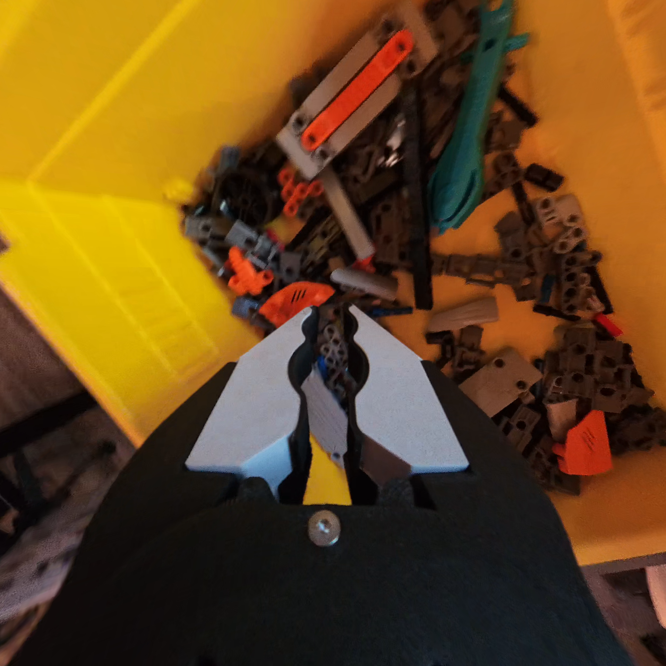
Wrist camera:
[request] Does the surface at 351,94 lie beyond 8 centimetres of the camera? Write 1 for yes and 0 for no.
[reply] 1
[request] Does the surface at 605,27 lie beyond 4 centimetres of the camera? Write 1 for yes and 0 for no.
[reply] 1
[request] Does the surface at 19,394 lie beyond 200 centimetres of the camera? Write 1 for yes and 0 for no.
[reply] 0
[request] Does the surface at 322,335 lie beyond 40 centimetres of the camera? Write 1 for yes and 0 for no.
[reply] 0
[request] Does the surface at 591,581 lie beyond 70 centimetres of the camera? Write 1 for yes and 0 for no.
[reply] 1
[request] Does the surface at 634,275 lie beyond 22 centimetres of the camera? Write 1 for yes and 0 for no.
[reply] 0
